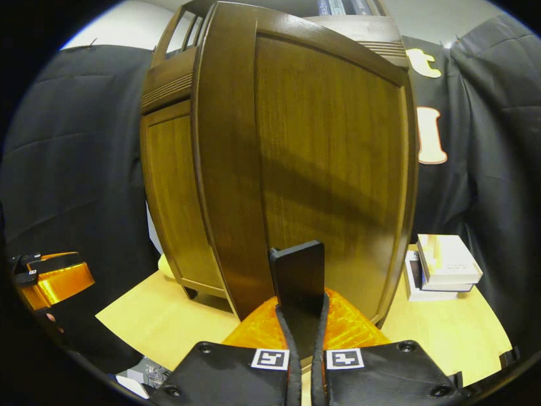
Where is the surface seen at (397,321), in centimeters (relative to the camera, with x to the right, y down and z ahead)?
(28.8, 32.7, 35.4)

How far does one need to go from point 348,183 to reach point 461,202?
93.3 centimetres

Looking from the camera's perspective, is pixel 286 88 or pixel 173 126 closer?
pixel 286 88

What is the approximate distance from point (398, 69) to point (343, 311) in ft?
1.03

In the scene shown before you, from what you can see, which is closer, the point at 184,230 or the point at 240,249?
the point at 240,249

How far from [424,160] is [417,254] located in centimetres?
45.1

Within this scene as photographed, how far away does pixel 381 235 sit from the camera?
23.9 cm

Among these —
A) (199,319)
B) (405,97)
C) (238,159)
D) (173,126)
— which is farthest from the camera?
(199,319)

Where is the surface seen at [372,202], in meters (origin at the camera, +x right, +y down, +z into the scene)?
(0.114, -0.001, 0.214)

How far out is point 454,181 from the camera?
675 mm

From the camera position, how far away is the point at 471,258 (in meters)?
0.35

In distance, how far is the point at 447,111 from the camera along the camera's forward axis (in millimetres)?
619

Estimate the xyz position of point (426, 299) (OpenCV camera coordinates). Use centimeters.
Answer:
(40.0, 29.8, 38.1)

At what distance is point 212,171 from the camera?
0.12 metres

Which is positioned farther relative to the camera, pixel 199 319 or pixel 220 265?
pixel 199 319

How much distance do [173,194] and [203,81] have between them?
34.2cm

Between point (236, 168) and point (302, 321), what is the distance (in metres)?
0.12

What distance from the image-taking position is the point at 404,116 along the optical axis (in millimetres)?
209

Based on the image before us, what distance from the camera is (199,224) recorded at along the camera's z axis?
0.40 m

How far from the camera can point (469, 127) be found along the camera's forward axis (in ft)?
1.88

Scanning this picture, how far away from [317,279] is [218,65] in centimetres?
16.5

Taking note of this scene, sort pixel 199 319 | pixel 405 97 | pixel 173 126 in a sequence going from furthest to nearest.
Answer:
1. pixel 199 319
2. pixel 173 126
3. pixel 405 97

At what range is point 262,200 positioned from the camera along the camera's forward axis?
0.478 feet
